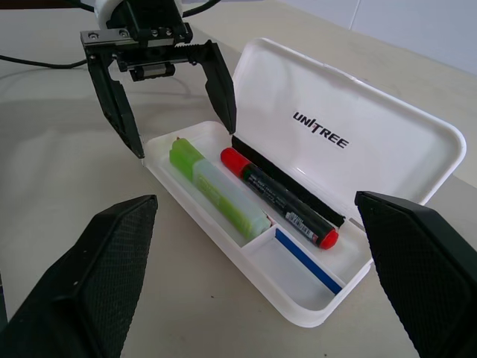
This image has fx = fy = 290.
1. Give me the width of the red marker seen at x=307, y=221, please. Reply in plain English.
I'd estimate 1.8 cm.
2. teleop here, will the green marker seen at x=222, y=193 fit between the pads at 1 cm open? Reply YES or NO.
NO.
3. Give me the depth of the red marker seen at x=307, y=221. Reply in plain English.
21.5 cm or so.
